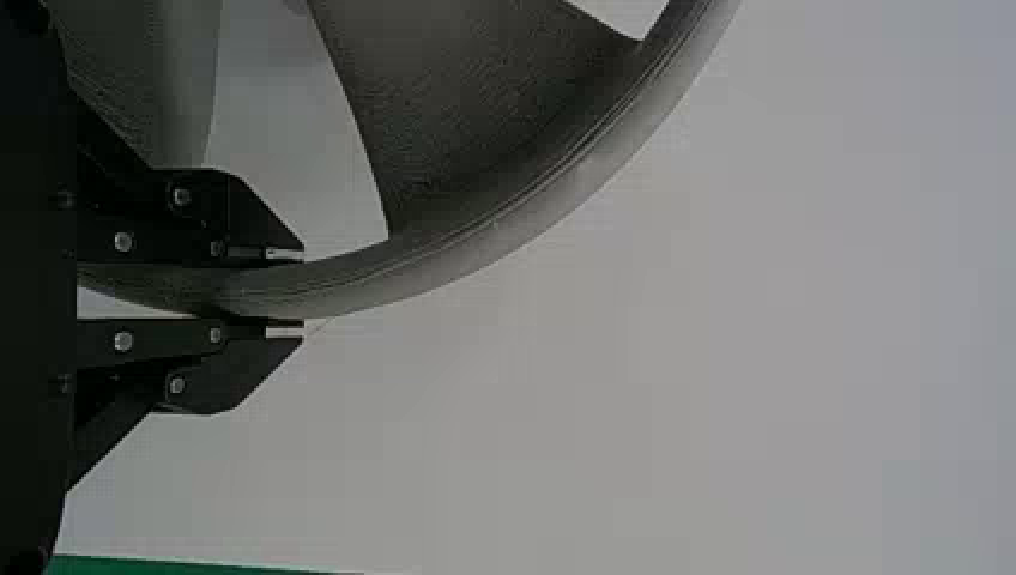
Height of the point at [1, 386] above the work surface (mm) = 191
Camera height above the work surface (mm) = 254
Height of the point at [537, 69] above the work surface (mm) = 114
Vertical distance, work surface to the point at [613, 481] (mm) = 0
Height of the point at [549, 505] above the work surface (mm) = 0
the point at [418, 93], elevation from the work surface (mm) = 112
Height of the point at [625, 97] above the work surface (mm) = 138
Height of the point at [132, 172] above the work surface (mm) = 152
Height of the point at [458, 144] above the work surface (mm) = 113
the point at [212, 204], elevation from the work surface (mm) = 138
